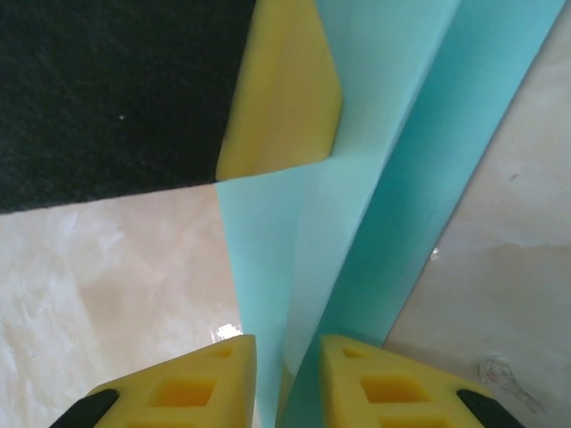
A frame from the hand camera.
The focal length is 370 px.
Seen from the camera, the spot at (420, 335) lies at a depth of 8.4 centimetres.
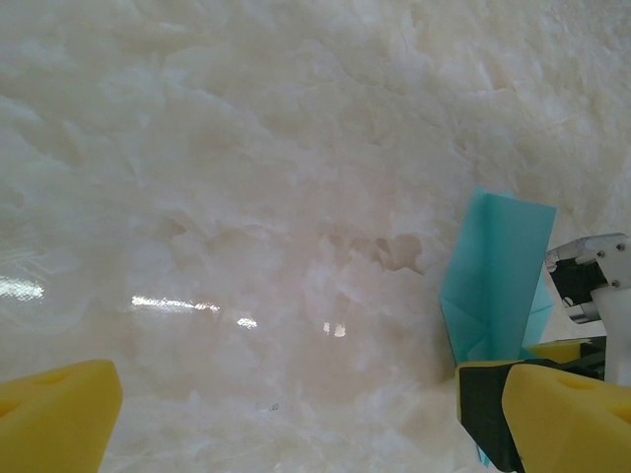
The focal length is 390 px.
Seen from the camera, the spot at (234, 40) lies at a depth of 22.1 centimetres.
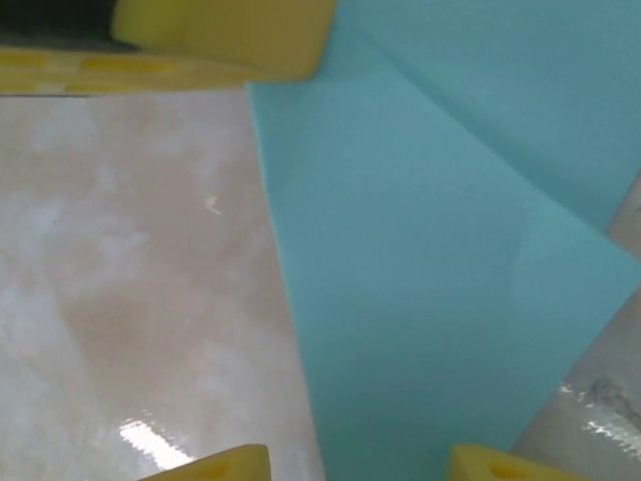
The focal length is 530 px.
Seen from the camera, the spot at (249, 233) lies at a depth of 14.1 centimetres.
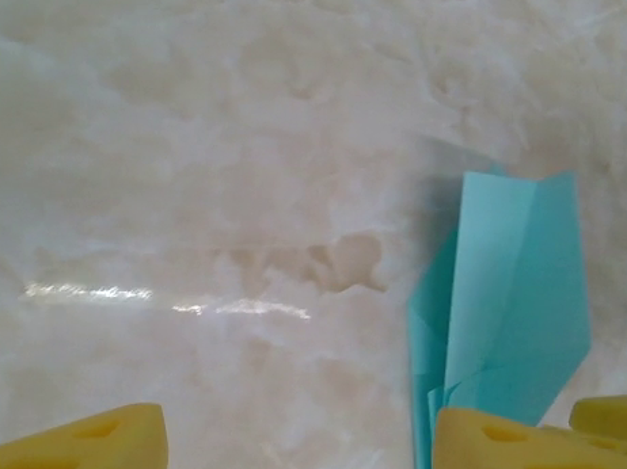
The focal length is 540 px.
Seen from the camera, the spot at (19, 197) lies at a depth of 17.1 centimetres.
